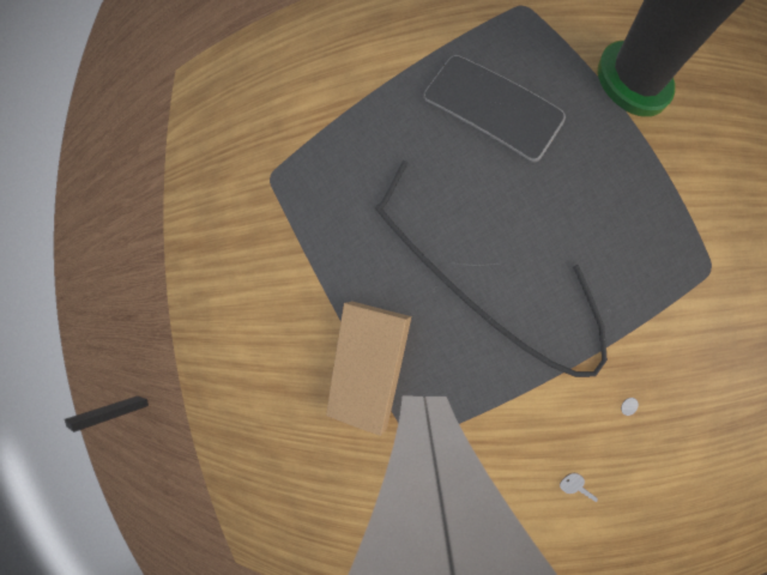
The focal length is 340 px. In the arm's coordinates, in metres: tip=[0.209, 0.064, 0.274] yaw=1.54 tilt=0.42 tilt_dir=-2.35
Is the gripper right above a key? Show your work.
Key: at (575, 485)
Where the gripper would land: (479, 308)
Gap right in the image ≈ 0.134 m
Gap up in the image ≈ -0.197 m
Image right, in the arm's axes = (cos(yaw), sin(yaw)) = (cos(1.54), sin(1.54)) = (0.031, 1.000)
Image up, in the arm's axes = (-sin(yaw), cos(yaw)) = (-1.000, 0.031)
Move = gap right × image right + gap up × image up = 0.134 × (0.031, 1.000) + (-0.197) × (-1.000, 0.031) = (0.201, 0.128) m
Goal = tip + move = (0.209, 0.064) + (0.201, 0.128) = (0.410, 0.192) m
Length of the move = √(0.201² + 0.128²) = 0.238 m
Lined up (within 0.02 m)? 0.238 ≥ 0.02, so no
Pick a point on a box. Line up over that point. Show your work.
Box: at (367, 365)
Where the gripper would land: (479, 308)
Gap right in the image ≈ -0.110 m
Gap up in the image ≈ -0.065 m
Image right, in the arm's axes = (cos(yaw), sin(yaw)) = (cos(1.54), sin(1.54)) = (0.031, 1.000)
Image up, in the arm's axes = (-sin(yaw), cos(yaw)) = (-1.000, 0.031)
Move = gap right × image right + gap up × image up = -0.110 × (0.031, 1.000) + (-0.065) × (-1.000, 0.031) = (0.062, -0.112) m
Goal = tip + move = (0.209, 0.064) + (0.062, -0.112) = (0.271, -0.048) m
Length of the move = √(0.062² + (-0.112)²) = 0.128 m
Already lined up (within 0.02 m)? 0.128 ≥ 0.02, so no
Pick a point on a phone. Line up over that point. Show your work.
Phone: at (495, 107)
Where the gripper would land: (479, 308)
Gap right in the image ≈ 0.017 m
Gap up in the image ≈ 0.206 m
Image right, in the arm's axes = (cos(yaw), sin(yaw)) = (cos(1.54), sin(1.54)) = (0.031, 1.000)
Image up, in the arm's axes = (-sin(yaw), cos(yaw)) = (-1.000, 0.031)
Move = gap right × image right + gap up × image up = 0.017 × (0.031, 1.000) + 0.206 × (-1.000, 0.031) = (-0.205, 0.023) m
Goal = tip + move = (0.209, 0.064) + (-0.205, 0.023) = (0.004, 0.087) m
Length of the move = √((-0.205)² + 0.023²) = 0.206 m
Already lined up (within 0.02 m)? 0.206 ≥ 0.02, so no
